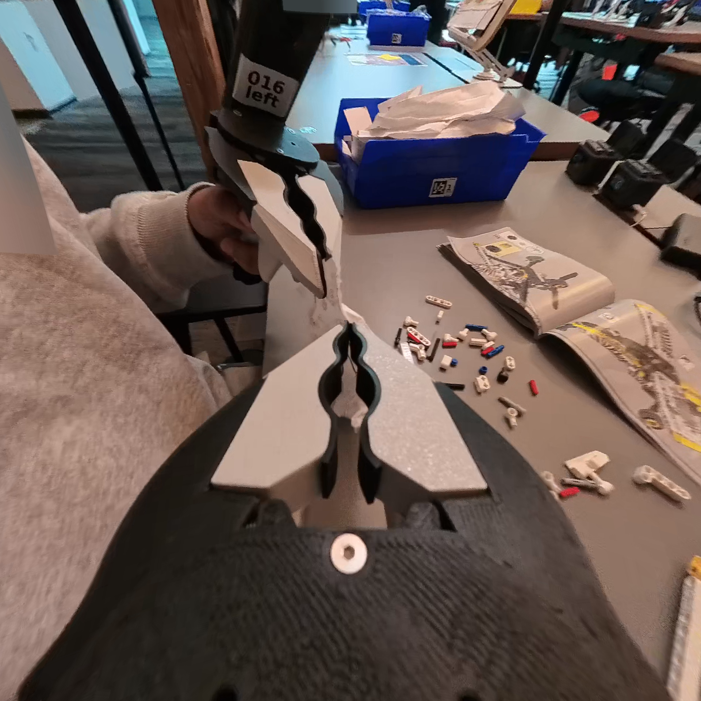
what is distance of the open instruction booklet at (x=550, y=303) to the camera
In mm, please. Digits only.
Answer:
335
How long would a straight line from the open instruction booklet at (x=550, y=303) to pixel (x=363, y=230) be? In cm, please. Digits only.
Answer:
27.5
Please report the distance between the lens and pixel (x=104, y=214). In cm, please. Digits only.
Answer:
29.5
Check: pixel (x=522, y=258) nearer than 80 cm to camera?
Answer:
Yes.
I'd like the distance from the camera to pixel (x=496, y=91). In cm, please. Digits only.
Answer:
44.9
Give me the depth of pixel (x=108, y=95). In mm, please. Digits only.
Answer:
443
